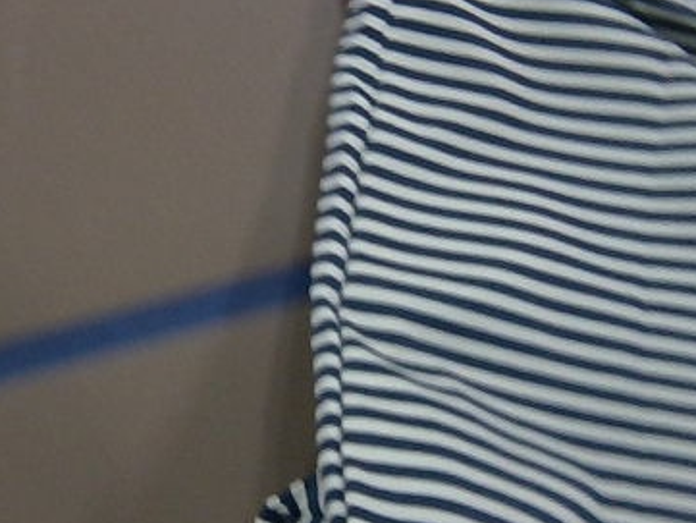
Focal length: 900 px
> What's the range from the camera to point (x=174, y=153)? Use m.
0.258 m
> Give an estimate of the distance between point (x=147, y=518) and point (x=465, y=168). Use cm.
13.1 cm
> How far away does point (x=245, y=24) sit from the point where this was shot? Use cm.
27.8 cm
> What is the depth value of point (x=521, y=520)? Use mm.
217 mm
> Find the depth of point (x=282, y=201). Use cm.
25.2 cm
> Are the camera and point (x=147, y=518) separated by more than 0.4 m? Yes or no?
No
